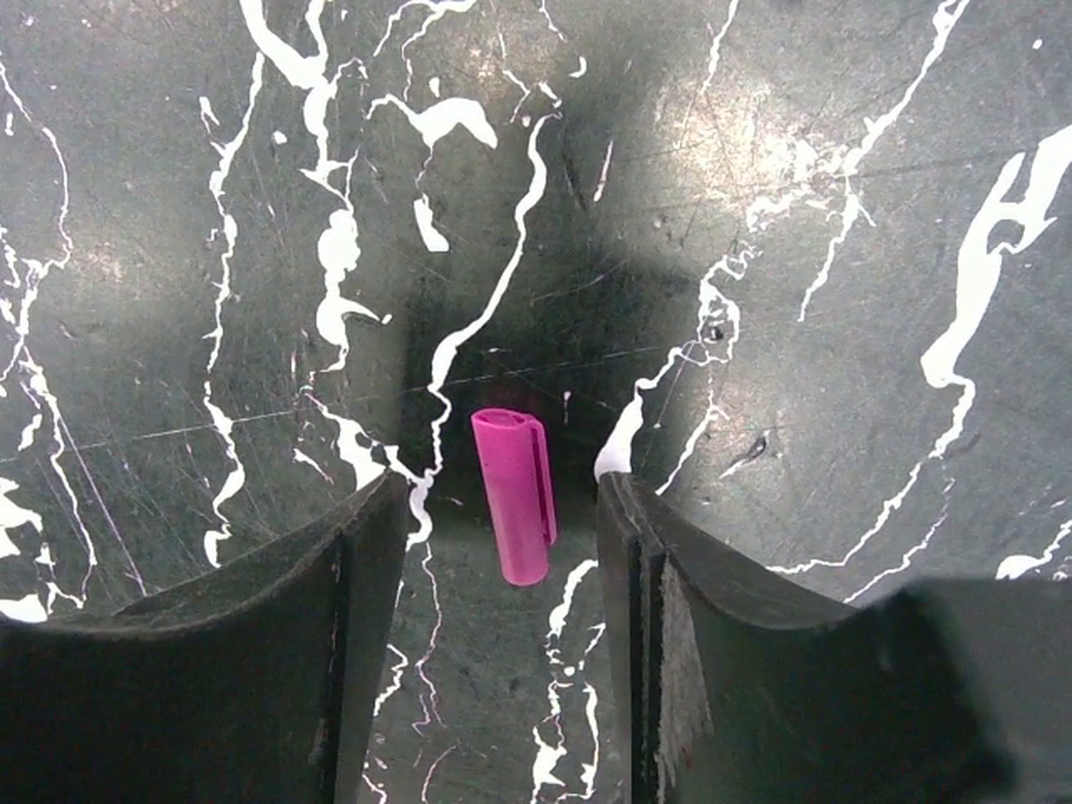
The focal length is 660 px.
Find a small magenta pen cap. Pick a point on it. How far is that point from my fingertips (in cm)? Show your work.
Where the fingertips would meet: at (501, 482), depth ≈ 14.9 cm
Small magenta pen cap: at (511, 443), depth ≈ 13.9 cm
Ahead = object depth - fingertip depth = 13.9 - 14.9 = -1.0 cm
Right of the fingertips ≈ 0.3 cm
Down from the fingertips ≈ -0.9 cm
Distance = √(ahead² + right² + down²) = √((-1.0)² + 0.3² + (-0.9)²) = 1.4 cm
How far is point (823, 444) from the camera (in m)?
0.144
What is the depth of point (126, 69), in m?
0.125
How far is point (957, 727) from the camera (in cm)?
3.2
